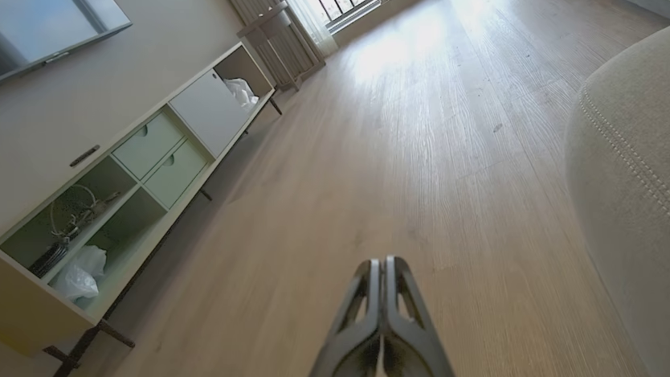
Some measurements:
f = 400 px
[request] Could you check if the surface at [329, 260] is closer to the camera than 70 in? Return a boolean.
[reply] True
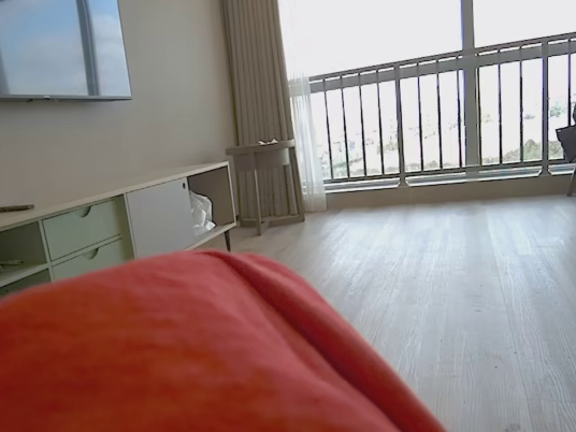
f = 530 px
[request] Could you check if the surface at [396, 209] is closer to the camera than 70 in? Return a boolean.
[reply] False
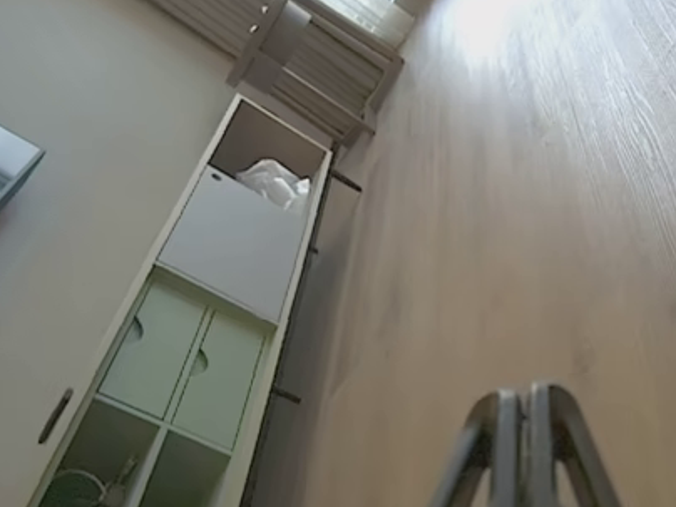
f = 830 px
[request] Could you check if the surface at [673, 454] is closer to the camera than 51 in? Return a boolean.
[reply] True
